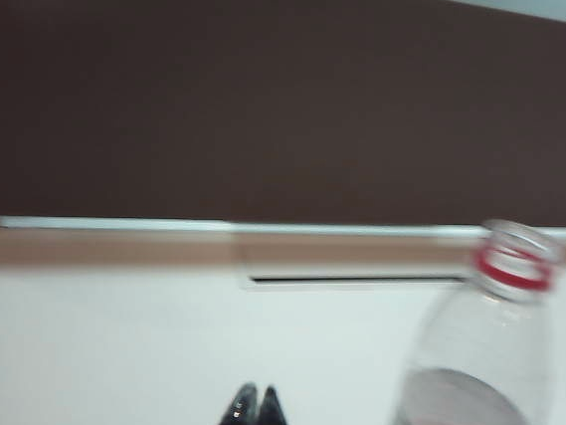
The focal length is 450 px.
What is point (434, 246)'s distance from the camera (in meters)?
0.706

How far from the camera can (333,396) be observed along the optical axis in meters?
0.392

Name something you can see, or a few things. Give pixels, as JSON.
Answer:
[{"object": "mineral water bottle", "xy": [483, 373]}]

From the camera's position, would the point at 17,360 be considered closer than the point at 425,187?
Yes

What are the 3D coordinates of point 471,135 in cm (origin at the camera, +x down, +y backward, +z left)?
(-11.3, -65.8, -27.8)

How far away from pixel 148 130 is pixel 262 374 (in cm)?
32.3

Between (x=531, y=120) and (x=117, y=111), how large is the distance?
0.577 meters

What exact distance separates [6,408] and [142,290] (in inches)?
7.24

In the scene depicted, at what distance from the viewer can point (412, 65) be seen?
58.6cm

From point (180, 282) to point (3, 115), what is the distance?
26.9 cm

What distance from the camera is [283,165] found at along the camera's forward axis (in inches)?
24.40

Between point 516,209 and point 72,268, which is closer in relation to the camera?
point 72,268

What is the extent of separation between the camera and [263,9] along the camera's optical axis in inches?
20.41

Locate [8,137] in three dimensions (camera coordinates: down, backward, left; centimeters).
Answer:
(-8.5, -53.6, 31.3)

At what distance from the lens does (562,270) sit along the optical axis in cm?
67.6

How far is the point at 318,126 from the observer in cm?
60.2

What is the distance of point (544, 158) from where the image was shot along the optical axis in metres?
0.704
